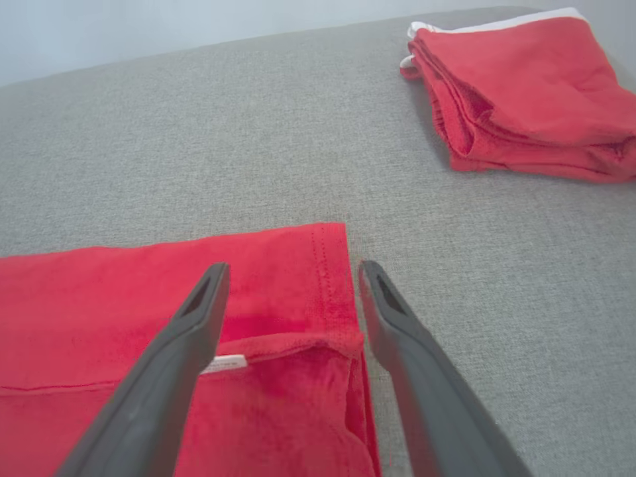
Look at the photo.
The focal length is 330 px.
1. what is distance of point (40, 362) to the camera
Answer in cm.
16.6 cm
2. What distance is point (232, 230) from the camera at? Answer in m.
0.203 m
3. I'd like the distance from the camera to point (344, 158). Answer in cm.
23.2 cm
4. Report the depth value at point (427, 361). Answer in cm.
7.2 cm
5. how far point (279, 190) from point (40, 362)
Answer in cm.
17.1 cm
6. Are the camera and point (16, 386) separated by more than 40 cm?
no
